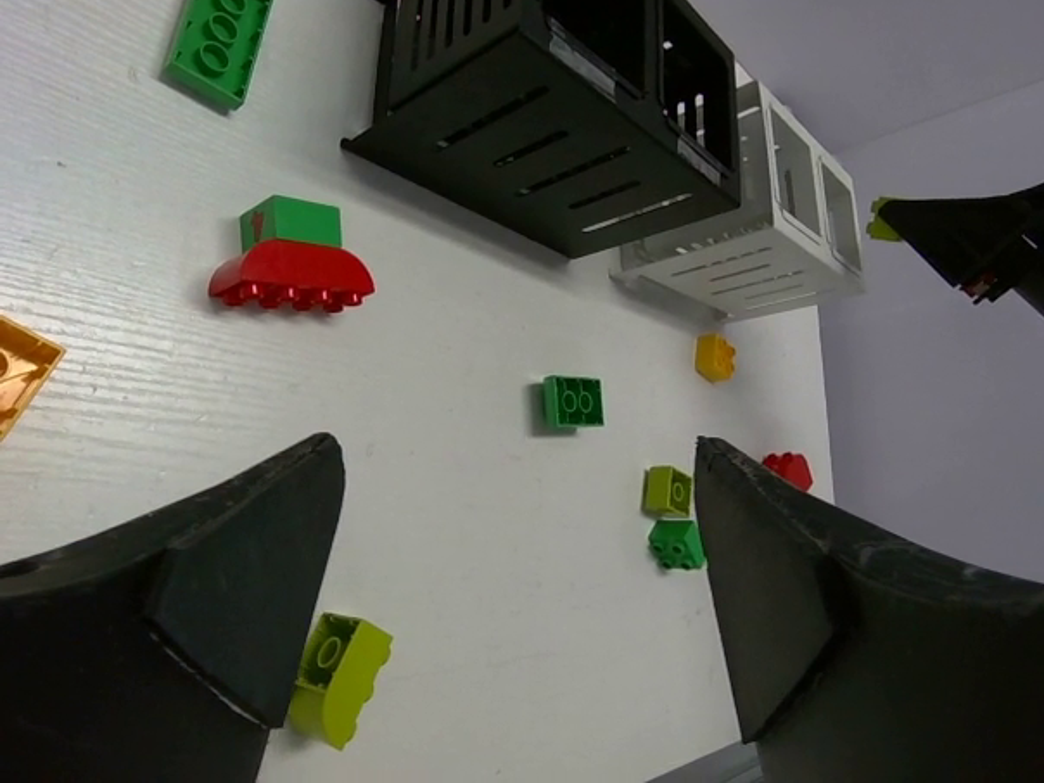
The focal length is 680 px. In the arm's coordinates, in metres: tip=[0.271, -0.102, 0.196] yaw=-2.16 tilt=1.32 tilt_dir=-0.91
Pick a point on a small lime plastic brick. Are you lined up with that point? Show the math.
Small lime plastic brick: at (348, 652)
Spot straight below the gripper: (169, 501)
Gap right in the picture ≈ 0.068 m
Gap up in the picture ≈ -0.059 m
Picture right, in the arm's axes = (cos(yaw), sin(yaw)) = (cos(-2.16), sin(-2.16)) = (-0.556, -0.831)
Picture up, in the arm's axes = (-sin(yaw), cos(yaw)) = (0.831, -0.556)
Move = gap right * picture right + gap up * picture up = 0.068 * (-0.556, -0.831) + (-0.059) * (0.831, -0.556) = (-0.087, -0.024) m
Target = tip + move = (0.271, -0.102) + (-0.087, -0.024) = (0.184, -0.126) m
Length of the move = sqrt((-0.087)^2 + (-0.024)^2) = 0.090 m
Lined up (within 0.02 m)? 0.090 >= 0.02, so no
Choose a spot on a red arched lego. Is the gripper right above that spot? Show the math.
Red arched lego: at (282, 272)
Spot straight below the gripper: (169, 501)
Gap right in the picture ≈ 0.017 m
Gap up in the picture ≈ 0.093 m
Picture right, in the arm's axes = (cos(yaw), sin(yaw)) = (cos(-2.16), sin(-2.16)) = (-0.556, -0.831)
Picture up, in the arm's axes = (-sin(yaw), cos(yaw)) = (0.831, -0.556)
Move = gap right * picture right + gap up * picture up = 0.017 * (-0.556, -0.831) + 0.093 * (0.831, -0.556) = (0.068, -0.066) m
Target = tip + move = (0.271, -0.102) + (0.068, -0.066) = (0.339, -0.168) m
Length of the move = sqrt(0.068^2 + (-0.066)^2) = 0.095 m
Lined up (within 0.02 m)? 0.095 >= 0.02, so no
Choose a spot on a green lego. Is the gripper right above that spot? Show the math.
Green lego: at (216, 44)
Spot straight below the gripper: (169, 501)
Gap right in the picture ≈ -0.018 m (measured parallel to the ground, though from here the point appears right of the landing spot)
Gap up in the picture ≈ 0.194 m
Picture right, in the arm's axes = (cos(yaw), sin(yaw)) = (cos(-2.16), sin(-2.16)) = (-0.556, -0.831)
Picture up, in the arm's axes = (-sin(yaw), cos(yaw)) = (0.831, -0.556)
Move = gap right * picture right + gap up * picture up = -0.018 * (-0.556, -0.831) + 0.194 * (0.831, -0.556) = (0.171, -0.093) m
Target = tip + move = (0.271, -0.102) + (0.171, -0.093) = (0.442, -0.195) m
Length of the move = sqrt(0.171^2 + (-0.093)^2) = 0.195 m
Lined up (within 0.02 m)? 0.195 >= 0.02, so no
